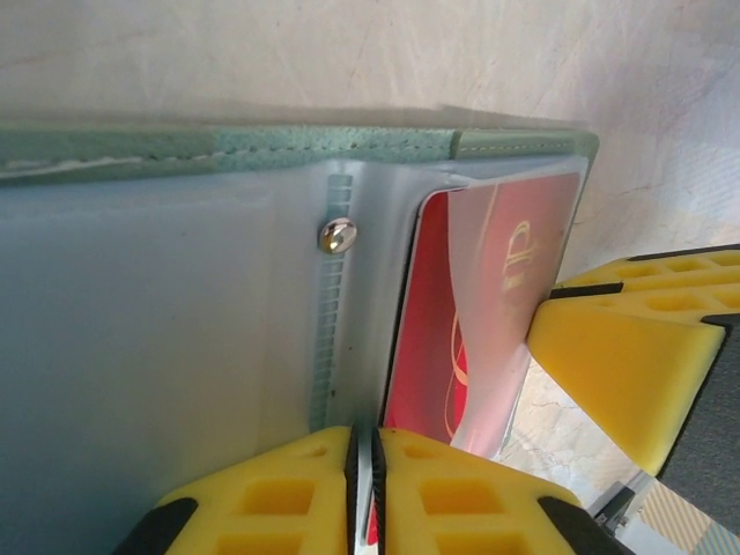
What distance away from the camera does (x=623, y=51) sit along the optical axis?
112 millimetres

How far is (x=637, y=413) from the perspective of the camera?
96 mm

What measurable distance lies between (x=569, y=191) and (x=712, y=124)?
113 mm

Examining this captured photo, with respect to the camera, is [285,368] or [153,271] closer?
[153,271]

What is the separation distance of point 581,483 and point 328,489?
1.011 ft

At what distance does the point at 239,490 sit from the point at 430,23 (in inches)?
3.05

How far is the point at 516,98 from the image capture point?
0.302 feet

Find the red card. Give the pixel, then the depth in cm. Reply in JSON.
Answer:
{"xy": [434, 335], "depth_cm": 9.9}

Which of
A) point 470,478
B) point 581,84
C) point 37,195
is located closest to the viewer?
point 37,195

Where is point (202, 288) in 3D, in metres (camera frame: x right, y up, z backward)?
(-0.023, -0.001, -0.064)

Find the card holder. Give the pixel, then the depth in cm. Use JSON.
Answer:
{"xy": [174, 335], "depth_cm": 6.4}

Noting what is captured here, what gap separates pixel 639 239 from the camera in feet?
0.585

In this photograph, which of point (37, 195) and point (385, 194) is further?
point (385, 194)

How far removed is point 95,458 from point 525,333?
10.6cm

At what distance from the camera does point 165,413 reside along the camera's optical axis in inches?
2.66

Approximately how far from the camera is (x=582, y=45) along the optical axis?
99mm

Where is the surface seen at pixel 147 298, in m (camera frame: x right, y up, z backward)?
(-0.028, -0.003, -0.059)

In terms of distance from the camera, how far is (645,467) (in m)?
0.096

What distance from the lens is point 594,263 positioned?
15.7 centimetres
